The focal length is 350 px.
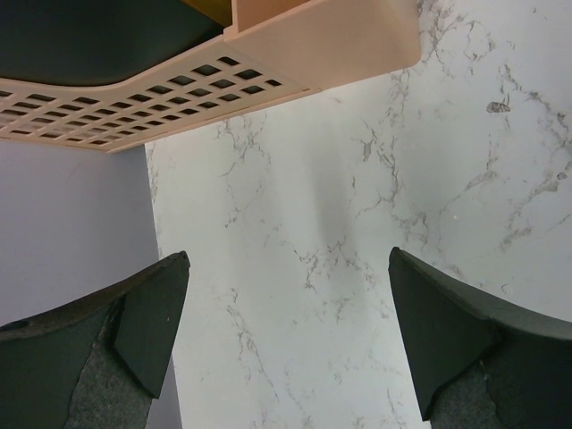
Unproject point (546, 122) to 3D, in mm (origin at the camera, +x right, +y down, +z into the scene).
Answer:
(125, -45, 169)

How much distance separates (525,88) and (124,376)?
21.0 centimetres

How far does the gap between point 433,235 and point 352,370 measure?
104 mm

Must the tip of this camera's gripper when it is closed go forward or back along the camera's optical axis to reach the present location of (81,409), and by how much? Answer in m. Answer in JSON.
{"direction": "back", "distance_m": 0.075}

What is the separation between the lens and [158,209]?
33.1cm

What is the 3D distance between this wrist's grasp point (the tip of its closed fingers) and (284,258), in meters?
0.107

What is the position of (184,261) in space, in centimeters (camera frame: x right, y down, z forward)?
(-4.4, 1.9, 14.5)

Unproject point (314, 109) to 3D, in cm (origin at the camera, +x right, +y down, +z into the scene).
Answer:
(1.6, -7.2, 23.8)

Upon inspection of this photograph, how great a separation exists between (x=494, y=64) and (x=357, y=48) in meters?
0.073

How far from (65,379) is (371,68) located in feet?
0.655

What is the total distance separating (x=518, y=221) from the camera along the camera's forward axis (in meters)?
0.177

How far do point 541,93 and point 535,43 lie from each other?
25 millimetres

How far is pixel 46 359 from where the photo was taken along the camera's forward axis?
0.063 meters

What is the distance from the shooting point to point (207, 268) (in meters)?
0.298

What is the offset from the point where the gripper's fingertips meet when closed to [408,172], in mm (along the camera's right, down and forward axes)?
(71, -44, 56)

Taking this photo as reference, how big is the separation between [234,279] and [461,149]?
0.615 feet

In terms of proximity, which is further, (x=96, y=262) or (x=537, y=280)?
(x=96, y=262)

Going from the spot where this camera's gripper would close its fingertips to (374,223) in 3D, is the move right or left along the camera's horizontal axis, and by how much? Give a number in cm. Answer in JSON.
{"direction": "right", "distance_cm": 5.3}

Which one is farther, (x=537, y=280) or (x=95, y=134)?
(x=95, y=134)

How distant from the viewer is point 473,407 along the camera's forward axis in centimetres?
8.1

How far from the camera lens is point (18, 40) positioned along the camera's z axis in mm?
157

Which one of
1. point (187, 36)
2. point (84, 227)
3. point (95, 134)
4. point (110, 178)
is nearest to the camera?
point (187, 36)

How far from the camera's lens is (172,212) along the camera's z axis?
0.320 meters

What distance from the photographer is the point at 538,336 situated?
0.199ft

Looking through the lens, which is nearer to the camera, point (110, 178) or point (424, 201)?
point (424, 201)

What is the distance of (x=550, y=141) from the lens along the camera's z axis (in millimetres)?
169

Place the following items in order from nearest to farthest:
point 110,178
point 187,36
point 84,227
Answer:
1. point 187,36
2. point 84,227
3. point 110,178
